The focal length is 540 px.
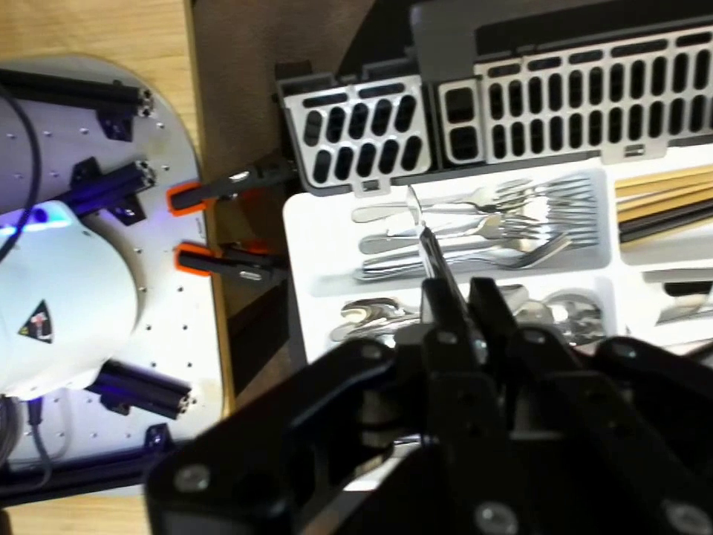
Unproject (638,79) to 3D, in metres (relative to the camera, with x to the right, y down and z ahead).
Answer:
(0.176, -0.117, 0.338)

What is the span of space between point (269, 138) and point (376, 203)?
0.86 m

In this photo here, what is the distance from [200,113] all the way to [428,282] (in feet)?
1.45

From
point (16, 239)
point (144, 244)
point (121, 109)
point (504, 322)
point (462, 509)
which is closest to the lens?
point (462, 509)

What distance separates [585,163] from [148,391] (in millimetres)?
466

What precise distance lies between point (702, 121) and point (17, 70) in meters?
0.60

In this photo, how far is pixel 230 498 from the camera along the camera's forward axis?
0.08 m

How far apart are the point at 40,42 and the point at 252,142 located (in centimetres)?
78.4

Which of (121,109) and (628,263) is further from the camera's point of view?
(121,109)

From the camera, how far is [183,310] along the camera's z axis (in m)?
0.56

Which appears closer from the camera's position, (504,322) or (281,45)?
(504,322)

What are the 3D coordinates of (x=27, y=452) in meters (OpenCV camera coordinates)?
(-0.366, 0.205, 0.612)

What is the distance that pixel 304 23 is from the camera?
1254mm

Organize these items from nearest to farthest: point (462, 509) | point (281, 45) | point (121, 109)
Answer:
point (462, 509)
point (121, 109)
point (281, 45)

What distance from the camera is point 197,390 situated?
1.872ft

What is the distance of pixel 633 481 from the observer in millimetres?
74

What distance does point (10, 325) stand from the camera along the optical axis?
405 mm

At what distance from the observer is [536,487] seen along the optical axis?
84 millimetres

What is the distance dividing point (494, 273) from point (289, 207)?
19.4 centimetres

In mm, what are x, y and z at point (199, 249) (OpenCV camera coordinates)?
(-153, -18, 534)

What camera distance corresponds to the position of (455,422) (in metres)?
0.09

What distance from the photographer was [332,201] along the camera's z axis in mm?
501

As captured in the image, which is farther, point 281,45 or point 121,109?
point 281,45
